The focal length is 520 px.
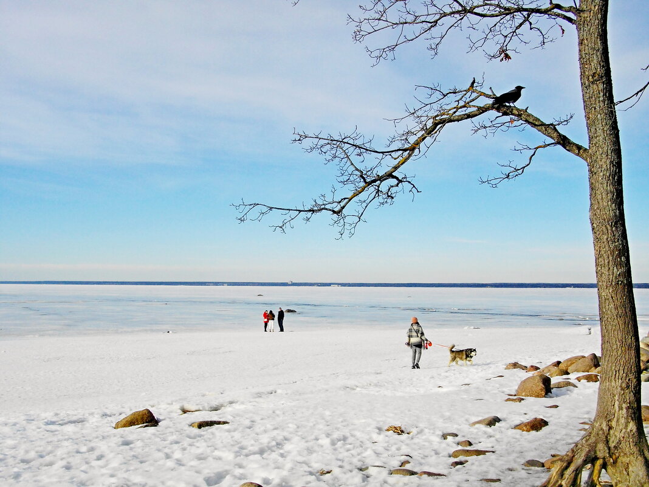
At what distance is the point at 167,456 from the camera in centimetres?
746

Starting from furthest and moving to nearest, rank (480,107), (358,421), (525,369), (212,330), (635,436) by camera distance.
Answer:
(212,330) > (525,369) > (358,421) > (480,107) > (635,436)

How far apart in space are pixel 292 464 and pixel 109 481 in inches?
91.6

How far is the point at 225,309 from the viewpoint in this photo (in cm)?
5819

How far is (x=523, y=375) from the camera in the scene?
14.1 m

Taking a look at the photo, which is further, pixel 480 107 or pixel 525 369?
pixel 525 369

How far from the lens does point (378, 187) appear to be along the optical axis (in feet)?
23.1

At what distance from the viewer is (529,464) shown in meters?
6.61

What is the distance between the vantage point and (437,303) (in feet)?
240

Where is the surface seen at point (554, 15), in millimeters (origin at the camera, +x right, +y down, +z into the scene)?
(2609, -2585, 5879)

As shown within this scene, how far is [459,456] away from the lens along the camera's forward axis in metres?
7.23

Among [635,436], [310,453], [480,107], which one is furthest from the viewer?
[310,453]

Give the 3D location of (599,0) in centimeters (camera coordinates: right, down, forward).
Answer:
(294, -260, 554)

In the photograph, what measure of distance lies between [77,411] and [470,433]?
804 cm

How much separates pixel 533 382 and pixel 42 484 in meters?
9.37

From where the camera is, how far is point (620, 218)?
533cm

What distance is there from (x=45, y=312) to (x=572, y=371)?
4770cm

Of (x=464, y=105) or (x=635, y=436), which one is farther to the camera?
(x=464, y=105)

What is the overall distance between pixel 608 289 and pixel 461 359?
1288cm

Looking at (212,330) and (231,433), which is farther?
(212,330)

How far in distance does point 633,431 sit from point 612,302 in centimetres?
131

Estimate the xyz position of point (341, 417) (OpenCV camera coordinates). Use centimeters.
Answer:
(32, 327, 972)

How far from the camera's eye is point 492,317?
4762cm
